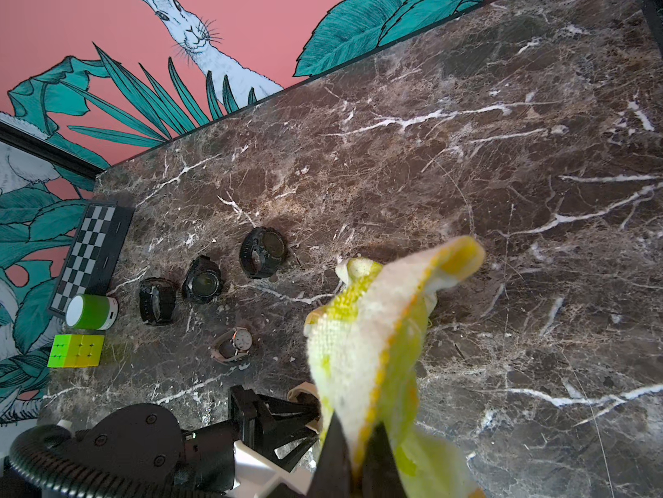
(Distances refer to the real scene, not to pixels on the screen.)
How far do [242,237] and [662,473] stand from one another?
1.799 feet

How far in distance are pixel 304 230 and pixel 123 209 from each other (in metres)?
0.46

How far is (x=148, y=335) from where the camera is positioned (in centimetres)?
53.6

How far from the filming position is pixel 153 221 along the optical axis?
0.62 metres

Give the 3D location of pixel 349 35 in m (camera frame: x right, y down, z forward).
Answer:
(0.034, -0.338, 0.481)

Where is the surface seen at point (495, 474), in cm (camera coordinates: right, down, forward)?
(16.1, 20.6, 25.5)

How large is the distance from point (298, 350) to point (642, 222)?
0.41 metres

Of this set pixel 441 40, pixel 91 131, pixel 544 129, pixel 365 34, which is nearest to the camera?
pixel 544 129

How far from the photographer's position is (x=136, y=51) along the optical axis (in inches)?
20.53

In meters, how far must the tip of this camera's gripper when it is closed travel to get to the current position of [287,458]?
0.23

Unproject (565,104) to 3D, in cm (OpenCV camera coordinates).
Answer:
(27.7, -15.8, 31.1)

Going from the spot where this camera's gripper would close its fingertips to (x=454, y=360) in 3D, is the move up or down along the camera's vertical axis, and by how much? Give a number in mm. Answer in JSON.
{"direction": "down", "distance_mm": 63}

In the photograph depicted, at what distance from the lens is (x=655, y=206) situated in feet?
0.82

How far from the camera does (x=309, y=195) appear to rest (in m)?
0.45

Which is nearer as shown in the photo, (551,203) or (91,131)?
(551,203)

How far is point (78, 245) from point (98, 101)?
290 mm

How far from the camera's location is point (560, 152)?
0.988 feet

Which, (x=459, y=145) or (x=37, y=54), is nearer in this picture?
(x=459, y=145)

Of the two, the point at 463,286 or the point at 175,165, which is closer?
the point at 463,286

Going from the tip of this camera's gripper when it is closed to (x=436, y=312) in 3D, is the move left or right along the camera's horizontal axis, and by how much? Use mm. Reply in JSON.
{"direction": "right", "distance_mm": 117}

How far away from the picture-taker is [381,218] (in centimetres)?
38.3

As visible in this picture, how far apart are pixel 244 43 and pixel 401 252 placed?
0.44 metres

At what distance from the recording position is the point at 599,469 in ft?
0.73

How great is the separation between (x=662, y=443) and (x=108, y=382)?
2.562 feet

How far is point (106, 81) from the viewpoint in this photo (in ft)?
1.89

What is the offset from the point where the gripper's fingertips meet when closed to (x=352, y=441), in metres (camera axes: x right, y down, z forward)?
(-0.002, -0.007, -0.024)

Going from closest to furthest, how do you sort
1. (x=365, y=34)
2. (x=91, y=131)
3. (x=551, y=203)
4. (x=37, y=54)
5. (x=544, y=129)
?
(x=551, y=203) → (x=544, y=129) → (x=365, y=34) → (x=37, y=54) → (x=91, y=131)
